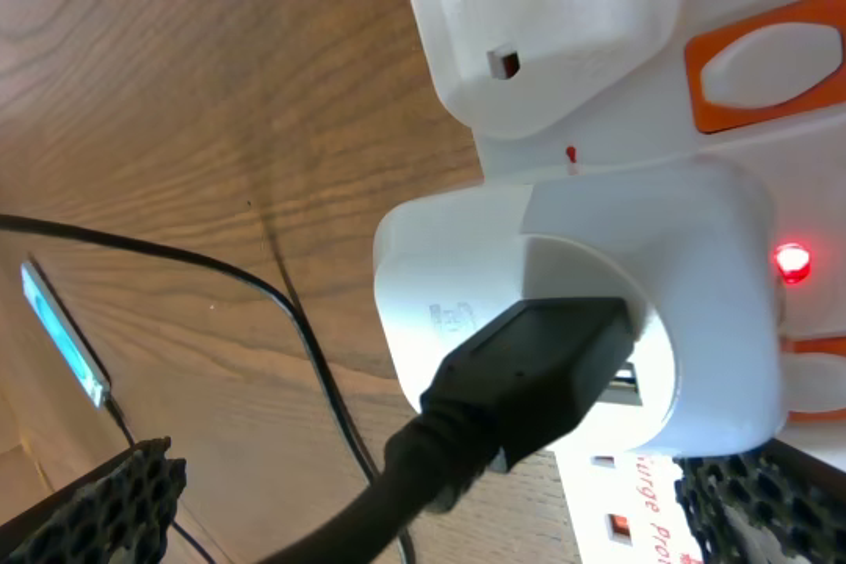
- Give me the fingertip distance to the white plug adaptor @ (652, 235). Report lengths in millimeters. Leave out the unit.
= 59
- In the gripper frame, how far must I translate up or down so I'm aligned with the small red light @ (791, 253), in millimeters? Leave out the unit. Positive means up.
= 41
- Please report the left/right offset of the small red light @ (791, 253) from the gripper. Report lengths in millimeters. Leave out the unit. Use signs: + is left.
= -63
